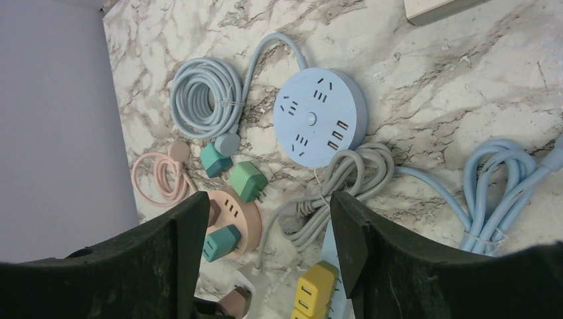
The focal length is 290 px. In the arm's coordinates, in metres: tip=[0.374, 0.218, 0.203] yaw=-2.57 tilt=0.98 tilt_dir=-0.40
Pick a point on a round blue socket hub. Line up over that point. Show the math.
Round blue socket hub: pixel (321, 114)
Where the gripper would land: (383, 164)
Gap right in the image ≈ -0.067 m
Gap up in the image ≈ 0.049 m
Image right, in the arm's axes = (cos(yaw), sin(yaw)) = (cos(-2.57), sin(-2.57)) = (-0.841, -0.541)
Image up, in the arm's axes = (-sin(yaw), cos(yaw)) = (0.541, -0.841)
Move = gap right × image right + gap up × image up = -0.067 × (-0.841, -0.541) + 0.049 × (0.541, -0.841) = (0.083, -0.005) m
Goal = tip + move = (0.374, 0.218) + (0.083, -0.005) = (0.457, 0.213) m
Length of the move = √(0.083² + (-0.005)²) = 0.083 m
Lined up already (within 0.02 m)? 0.083 ≥ 0.02, so no
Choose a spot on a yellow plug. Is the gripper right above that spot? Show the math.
Yellow plug: pixel (317, 282)
Where the gripper would land: (383, 164)
Gap right in the image ≈ -0.052 m
Gap up in the image ≈ -0.122 m
Image right, in the arm's axes = (cos(yaw), sin(yaw)) = (cos(-2.57), sin(-2.57)) = (-0.841, -0.541)
Image up, in the arm's axes = (-sin(yaw), cos(yaw)) = (0.541, -0.841)
Move = gap right × image right + gap up × image up = -0.052 × (-0.841, -0.541) + (-0.122) × (0.541, -0.841) = (-0.022, 0.131) m
Goal = tip + move = (0.374, 0.218) + (-0.022, 0.131) = (0.352, 0.349) m
Length of the move = √((-0.022)² + 0.131²) = 0.133 m
Lined up (within 0.02 m)? 0.133 ≥ 0.02, so no
